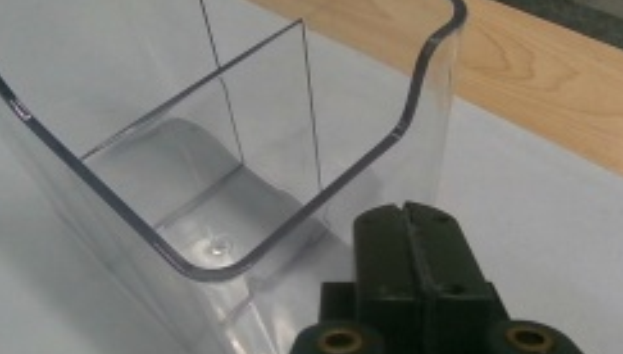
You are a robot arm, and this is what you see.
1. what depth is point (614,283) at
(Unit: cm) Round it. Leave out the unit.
16
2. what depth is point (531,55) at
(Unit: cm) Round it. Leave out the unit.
27
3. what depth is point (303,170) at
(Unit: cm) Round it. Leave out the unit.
20
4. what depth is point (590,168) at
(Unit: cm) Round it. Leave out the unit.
19
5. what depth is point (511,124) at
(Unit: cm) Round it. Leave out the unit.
21
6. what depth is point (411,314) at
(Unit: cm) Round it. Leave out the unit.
8
